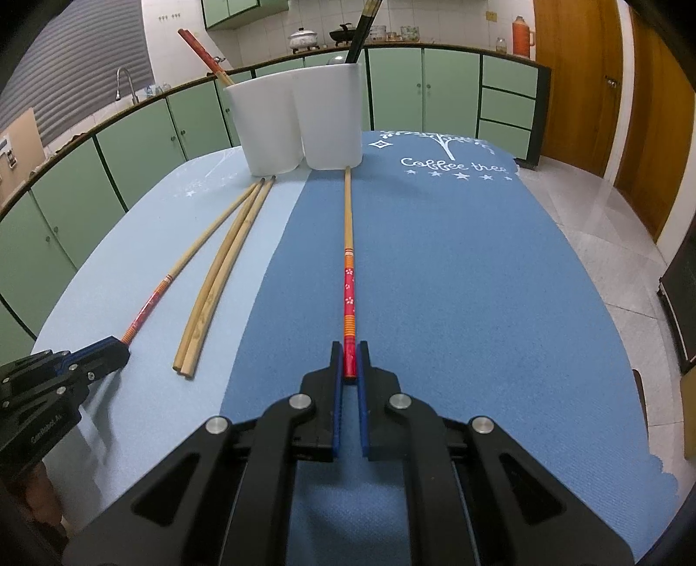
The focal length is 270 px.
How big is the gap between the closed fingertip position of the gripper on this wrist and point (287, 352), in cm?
3.4

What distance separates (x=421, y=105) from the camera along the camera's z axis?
1.415 metres

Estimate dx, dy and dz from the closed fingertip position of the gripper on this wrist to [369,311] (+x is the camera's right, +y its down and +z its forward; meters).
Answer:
(0.010, -0.022, 0.018)

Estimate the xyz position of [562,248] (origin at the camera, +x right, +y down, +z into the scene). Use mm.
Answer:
(176, -30, 168)

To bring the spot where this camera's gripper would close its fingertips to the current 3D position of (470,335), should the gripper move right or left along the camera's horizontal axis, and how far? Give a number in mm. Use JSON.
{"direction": "right", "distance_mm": 63}

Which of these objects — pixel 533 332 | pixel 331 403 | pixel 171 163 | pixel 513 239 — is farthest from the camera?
pixel 171 163

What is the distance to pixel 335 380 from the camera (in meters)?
0.094

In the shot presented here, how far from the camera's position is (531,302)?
138mm

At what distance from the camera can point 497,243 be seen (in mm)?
177

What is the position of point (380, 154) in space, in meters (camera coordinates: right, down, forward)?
(0.039, -0.163, 0.304)

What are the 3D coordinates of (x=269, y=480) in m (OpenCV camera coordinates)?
(-0.018, 0.045, 0.047)

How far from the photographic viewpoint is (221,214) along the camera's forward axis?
0.772 ft

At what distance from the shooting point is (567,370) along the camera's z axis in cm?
10.5

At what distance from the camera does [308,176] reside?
0.278m

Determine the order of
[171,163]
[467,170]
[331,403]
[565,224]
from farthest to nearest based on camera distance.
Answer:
[171,163] → [565,224] → [467,170] → [331,403]

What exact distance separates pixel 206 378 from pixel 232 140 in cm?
201.0

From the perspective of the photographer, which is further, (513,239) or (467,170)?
(467,170)

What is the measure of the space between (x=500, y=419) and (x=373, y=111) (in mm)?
1933

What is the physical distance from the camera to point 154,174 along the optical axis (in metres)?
1.113

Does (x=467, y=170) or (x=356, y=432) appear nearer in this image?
(x=356, y=432)

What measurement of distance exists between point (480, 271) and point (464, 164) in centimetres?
18.4

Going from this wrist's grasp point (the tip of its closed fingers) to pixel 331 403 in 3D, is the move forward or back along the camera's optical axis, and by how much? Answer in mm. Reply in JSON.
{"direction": "back", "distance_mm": 48}

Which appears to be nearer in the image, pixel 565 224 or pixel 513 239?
pixel 513 239

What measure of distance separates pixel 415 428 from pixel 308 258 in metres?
0.138

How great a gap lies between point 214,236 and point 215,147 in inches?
68.40

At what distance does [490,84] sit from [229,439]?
188.0 centimetres

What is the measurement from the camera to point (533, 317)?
0.131 m
